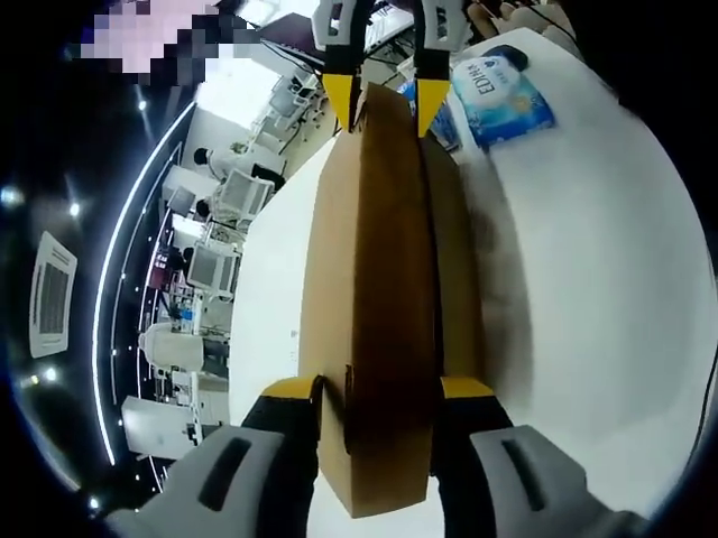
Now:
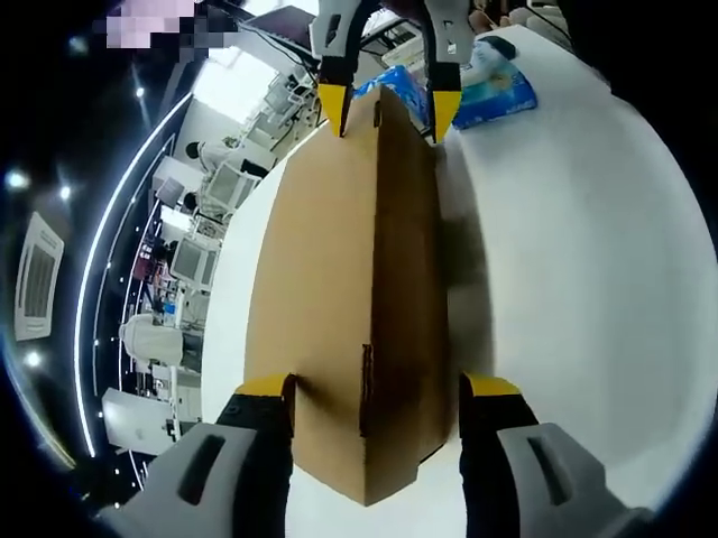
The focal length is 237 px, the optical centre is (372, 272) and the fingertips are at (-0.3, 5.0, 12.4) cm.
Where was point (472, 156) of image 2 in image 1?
[498, 176]
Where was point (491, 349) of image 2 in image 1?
[530, 351]
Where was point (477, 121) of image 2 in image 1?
[498, 141]
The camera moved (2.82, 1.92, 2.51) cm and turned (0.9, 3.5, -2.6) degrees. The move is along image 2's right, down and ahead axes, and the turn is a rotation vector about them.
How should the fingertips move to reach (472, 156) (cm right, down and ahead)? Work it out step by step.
Same point in image 1: (498, 176)
Lens distortion: too large to triangulate
Depth by eye ~ 19.7 cm
Right of the camera ~ 9.8 cm
Down from the camera ~ -11.4 cm
From the fingertips = (right, down, depth) - fingertips = (9.8, -11.4, 19.7) - (-0.3, 5.0, 12.4) = (10.1, -16.4, 7.3) cm
Would the fingertips close on that exact spot? no
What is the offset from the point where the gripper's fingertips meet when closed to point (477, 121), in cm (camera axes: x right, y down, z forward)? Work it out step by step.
Same point in image 1: (498, 141)
Lens distortion: too large to triangulate
Depth by eye ~ 19.3 cm
Right of the camera ~ 10.9 cm
Down from the camera ~ -15.8 cm
From the fingertips = (right, down, depth) - fingertips = (10.9, -15.8, 19.3) - (-0.3, 5.0, 12.4) = (11.2, -20.8, 6.9) cm
Would the fingertips close on that exact spot? no
